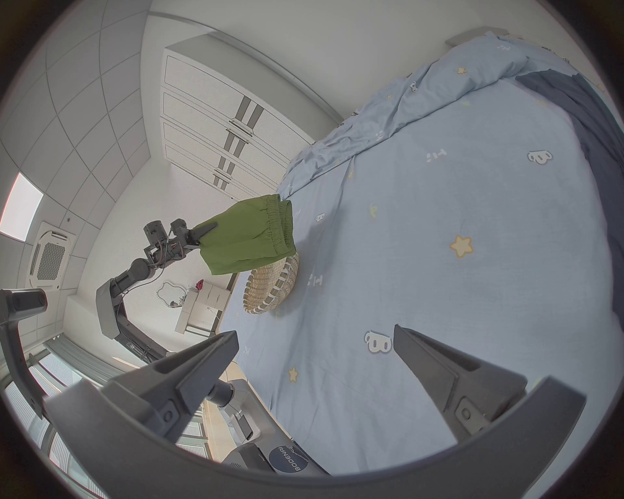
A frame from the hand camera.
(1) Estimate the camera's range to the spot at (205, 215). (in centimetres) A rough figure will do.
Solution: 294 centimetres
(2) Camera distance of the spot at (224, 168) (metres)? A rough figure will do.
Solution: 1.72 metres
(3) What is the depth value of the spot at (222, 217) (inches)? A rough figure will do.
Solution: 16 inches
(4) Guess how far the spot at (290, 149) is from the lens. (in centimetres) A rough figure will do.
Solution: 131 centimetres
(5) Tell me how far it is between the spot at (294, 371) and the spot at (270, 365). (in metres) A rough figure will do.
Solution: 0.12 metres
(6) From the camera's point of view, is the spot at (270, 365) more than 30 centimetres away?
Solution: Yes
